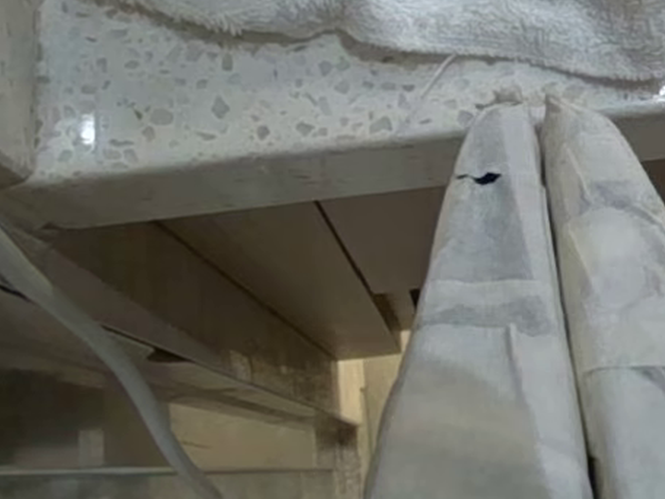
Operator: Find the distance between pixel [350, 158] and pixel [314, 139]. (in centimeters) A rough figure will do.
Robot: 1 centimeter
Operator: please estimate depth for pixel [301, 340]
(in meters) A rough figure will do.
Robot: 0.65 meters
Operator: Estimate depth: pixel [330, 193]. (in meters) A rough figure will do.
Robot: 0.23 meters
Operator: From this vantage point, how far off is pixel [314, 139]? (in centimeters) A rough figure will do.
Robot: 21 centimeters
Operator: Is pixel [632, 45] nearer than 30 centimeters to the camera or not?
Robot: yes
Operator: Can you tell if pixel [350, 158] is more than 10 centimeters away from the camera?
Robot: yes
